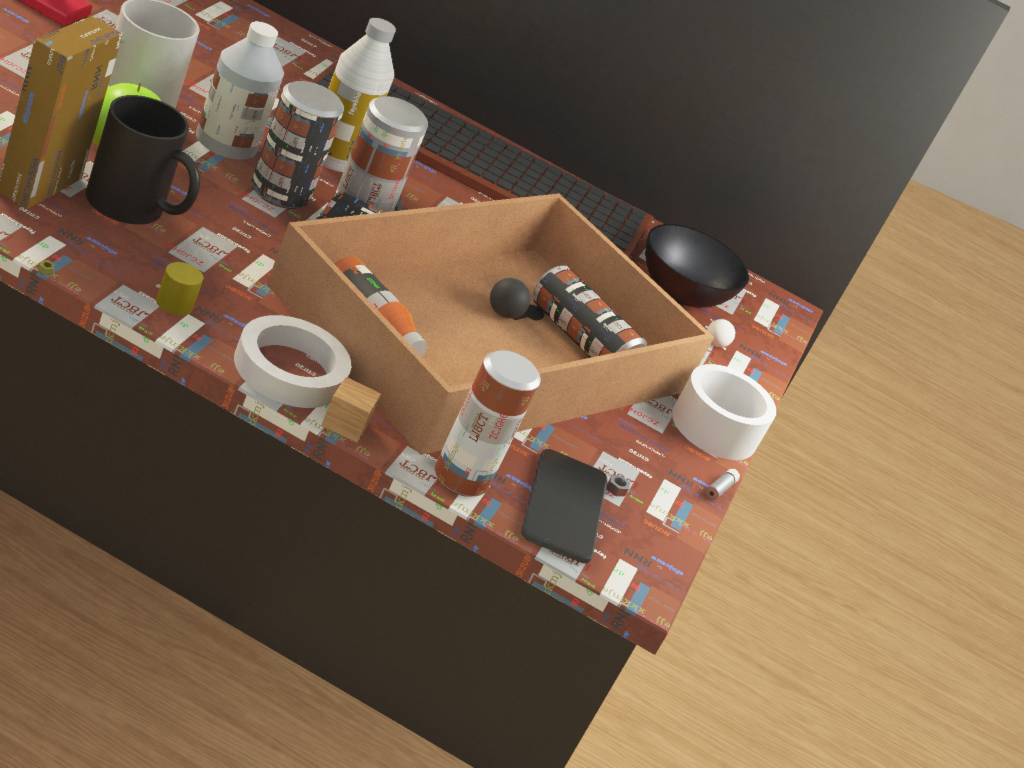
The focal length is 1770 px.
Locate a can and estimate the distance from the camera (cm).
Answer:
(297, 144), 182.1 cm

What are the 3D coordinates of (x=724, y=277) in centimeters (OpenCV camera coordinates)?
(24.9, -12.5, 207.0)

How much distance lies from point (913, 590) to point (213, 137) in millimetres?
2071

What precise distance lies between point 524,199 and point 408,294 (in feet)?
0.630

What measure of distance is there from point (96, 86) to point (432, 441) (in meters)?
0.472

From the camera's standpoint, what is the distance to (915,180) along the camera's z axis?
522.2cm

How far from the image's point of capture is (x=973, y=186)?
5.201 metres

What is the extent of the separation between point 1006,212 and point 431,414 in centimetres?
397.6

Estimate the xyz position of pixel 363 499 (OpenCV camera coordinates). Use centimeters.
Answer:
(-21.2, 16.5, 252.6)

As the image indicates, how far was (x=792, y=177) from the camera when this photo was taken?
2100 millimetres

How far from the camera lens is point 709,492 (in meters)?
1.735

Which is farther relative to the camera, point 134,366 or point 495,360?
point 134,366

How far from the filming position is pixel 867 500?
12.165ft

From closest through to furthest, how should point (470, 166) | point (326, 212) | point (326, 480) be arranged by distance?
1. point (326, 212)
2. point (470, 166)
3. point (326, 480)

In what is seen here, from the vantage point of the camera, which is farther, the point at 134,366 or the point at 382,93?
the point at 134,366

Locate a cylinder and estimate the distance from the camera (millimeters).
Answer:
[179, 288], 1628 millimeters

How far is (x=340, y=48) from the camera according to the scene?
2.226 metres

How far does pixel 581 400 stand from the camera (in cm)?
174.6

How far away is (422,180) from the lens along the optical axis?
203.3 cm
